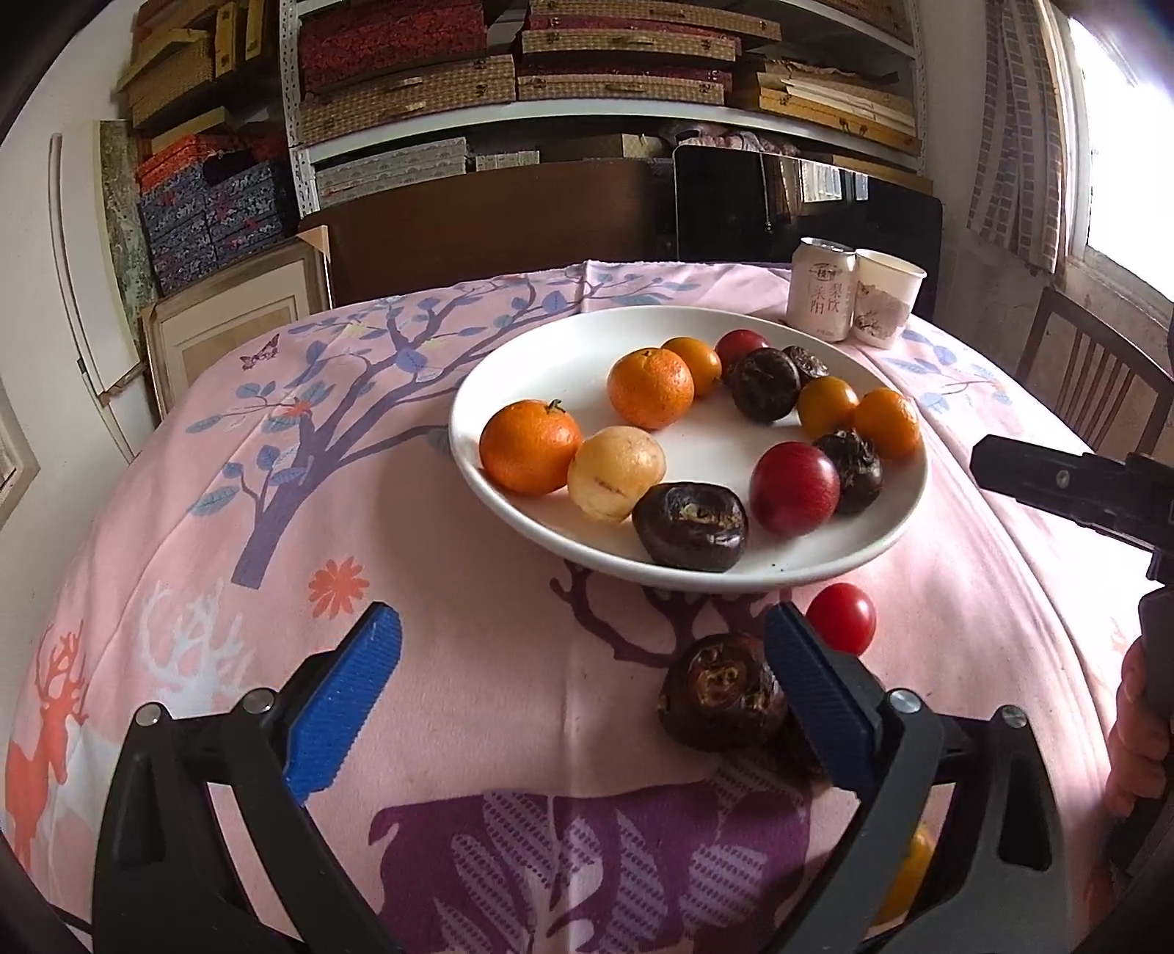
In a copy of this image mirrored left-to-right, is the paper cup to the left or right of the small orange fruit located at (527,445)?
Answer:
left
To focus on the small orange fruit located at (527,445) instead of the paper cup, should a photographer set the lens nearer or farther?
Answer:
nearer
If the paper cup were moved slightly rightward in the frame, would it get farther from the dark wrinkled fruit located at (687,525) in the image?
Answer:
yes
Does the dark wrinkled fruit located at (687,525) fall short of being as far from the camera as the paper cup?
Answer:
yes
